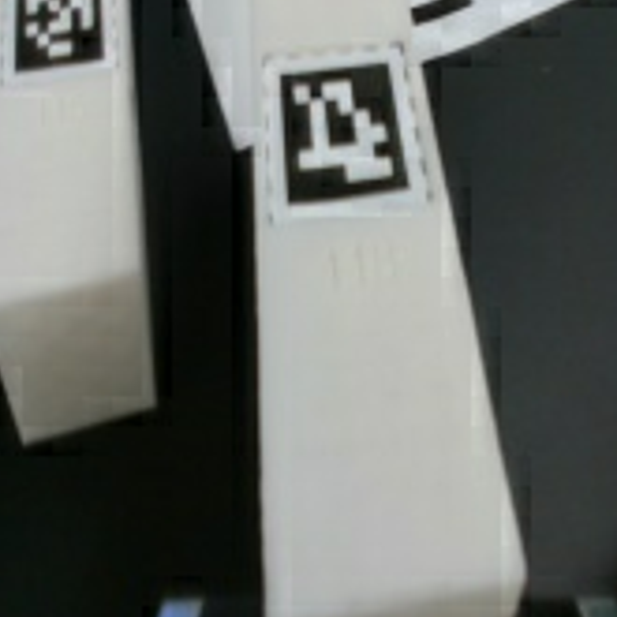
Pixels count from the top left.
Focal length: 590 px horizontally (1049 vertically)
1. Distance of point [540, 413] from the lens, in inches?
Roughly 6.3 inches.
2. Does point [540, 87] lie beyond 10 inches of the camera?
No.
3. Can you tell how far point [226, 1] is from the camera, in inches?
Roughly 8.2 inches.
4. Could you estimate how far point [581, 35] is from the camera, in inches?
Roughly 8.7 inches.
